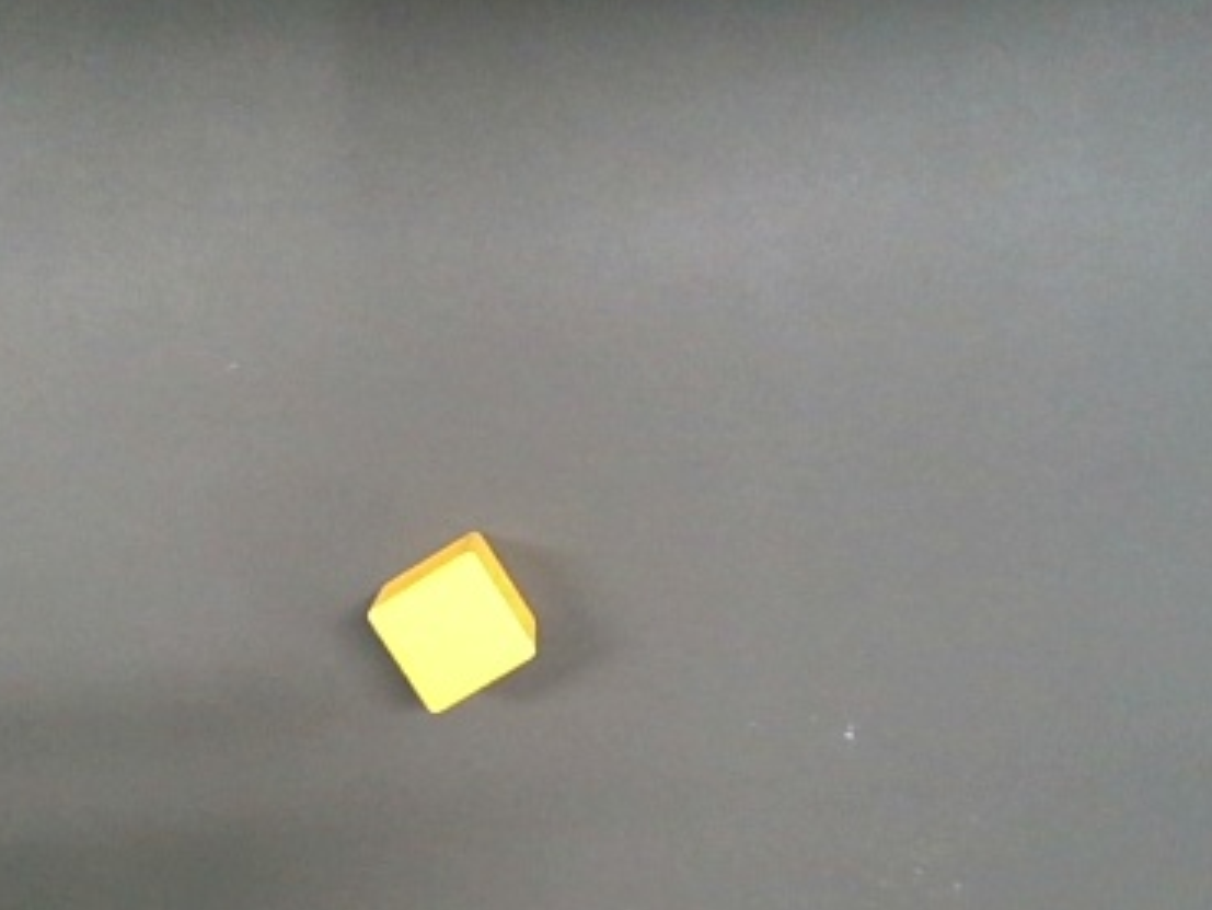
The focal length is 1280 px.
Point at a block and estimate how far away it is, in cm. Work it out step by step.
Position in the image: (454, 619)
Edges: (396, 662), (515, 586)
Apparent span = sqrt((515 - 396)^2 + (662 - 586)^2) = 141 px
Physical span ≈ 5.7 cm
Distance from the camera = focal length * physical span / apparent span = 1280 * 5.7 / 141 = 51.7 cm
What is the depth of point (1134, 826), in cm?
55.8
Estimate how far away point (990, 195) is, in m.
0.51
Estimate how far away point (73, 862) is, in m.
0.59
